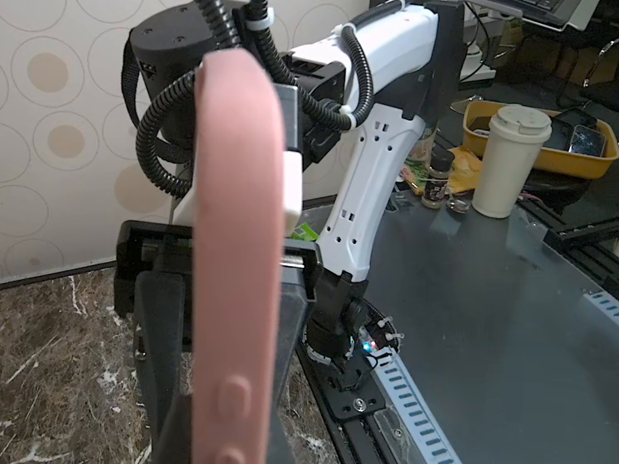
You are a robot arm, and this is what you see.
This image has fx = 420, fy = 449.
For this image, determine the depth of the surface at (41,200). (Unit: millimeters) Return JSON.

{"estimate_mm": 657}

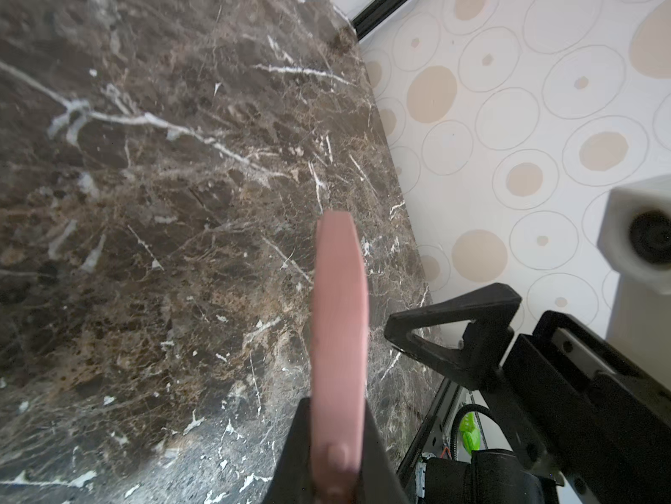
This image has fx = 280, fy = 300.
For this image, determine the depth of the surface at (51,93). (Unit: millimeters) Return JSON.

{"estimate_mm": 168}

